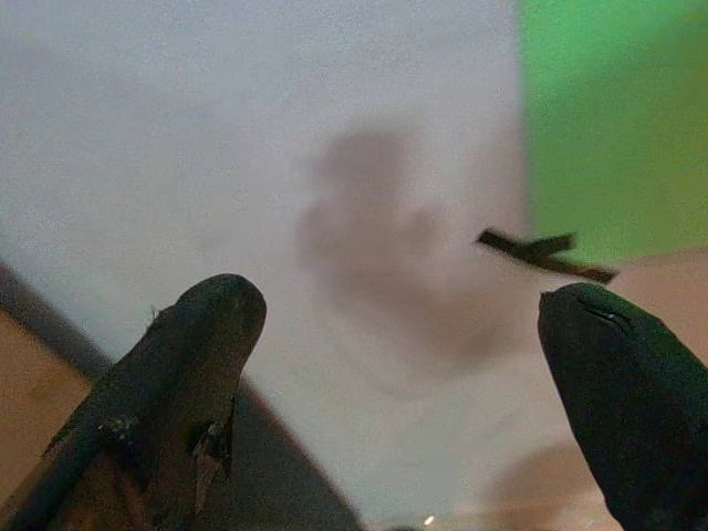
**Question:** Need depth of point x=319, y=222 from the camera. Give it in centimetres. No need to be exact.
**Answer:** ~34 cm

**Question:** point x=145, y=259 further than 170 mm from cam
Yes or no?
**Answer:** Yes

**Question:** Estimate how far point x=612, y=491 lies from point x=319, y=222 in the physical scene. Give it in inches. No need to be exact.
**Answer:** ~11 in

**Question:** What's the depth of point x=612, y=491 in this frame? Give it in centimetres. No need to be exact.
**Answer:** ~7 cm

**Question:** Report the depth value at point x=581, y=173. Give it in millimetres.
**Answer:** ~294 mm

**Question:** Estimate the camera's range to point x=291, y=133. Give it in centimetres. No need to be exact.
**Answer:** ~29 cm

